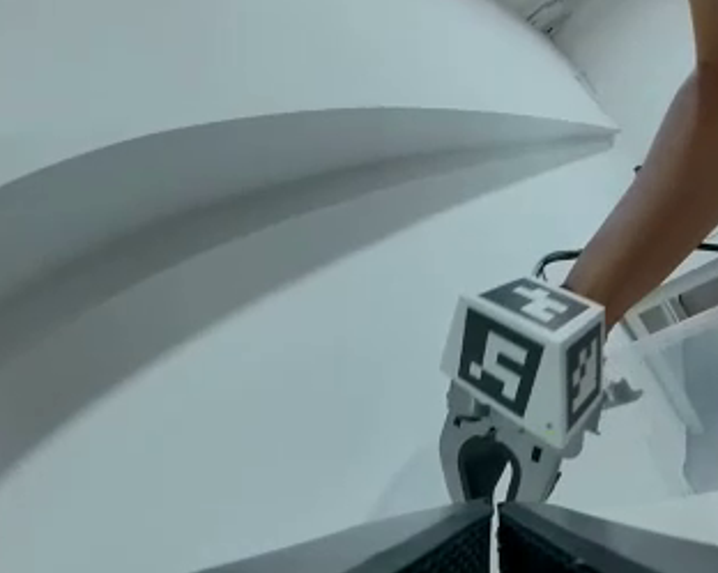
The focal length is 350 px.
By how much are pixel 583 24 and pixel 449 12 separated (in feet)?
10.23

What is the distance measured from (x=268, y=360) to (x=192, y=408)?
0.10m

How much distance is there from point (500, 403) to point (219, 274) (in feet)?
1.27

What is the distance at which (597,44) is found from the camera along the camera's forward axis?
2762 millimetres

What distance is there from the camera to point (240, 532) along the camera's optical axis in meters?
0.32

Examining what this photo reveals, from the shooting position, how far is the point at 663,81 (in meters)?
2.34

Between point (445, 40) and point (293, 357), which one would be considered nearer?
point (293, 357)

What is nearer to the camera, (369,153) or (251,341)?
(251,341)

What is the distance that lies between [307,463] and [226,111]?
0.39 metres

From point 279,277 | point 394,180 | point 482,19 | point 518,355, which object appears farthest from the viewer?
point 482,19

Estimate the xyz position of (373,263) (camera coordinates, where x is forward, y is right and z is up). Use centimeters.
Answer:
(57.7, 2.3, 3.7)

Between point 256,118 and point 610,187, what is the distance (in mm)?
2171

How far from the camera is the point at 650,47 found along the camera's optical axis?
2352 millimetres

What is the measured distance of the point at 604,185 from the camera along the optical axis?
5.474ft

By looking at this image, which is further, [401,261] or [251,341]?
[401,261]

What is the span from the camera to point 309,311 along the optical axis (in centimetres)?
48.6

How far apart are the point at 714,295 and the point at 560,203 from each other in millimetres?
1471

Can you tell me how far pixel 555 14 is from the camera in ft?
9.17

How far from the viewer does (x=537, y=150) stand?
128.0 centimetres

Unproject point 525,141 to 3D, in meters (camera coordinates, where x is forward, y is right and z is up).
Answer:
(1.213, 0.608, 0.591)

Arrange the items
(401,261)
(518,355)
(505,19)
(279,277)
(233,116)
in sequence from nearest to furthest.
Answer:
(518,355)
(233,116)
(279,277)
(401,261)
(505,19)

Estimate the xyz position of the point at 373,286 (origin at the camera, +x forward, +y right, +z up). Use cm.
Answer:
(55.3, 2.2, 0.0)

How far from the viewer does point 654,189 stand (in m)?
0.19
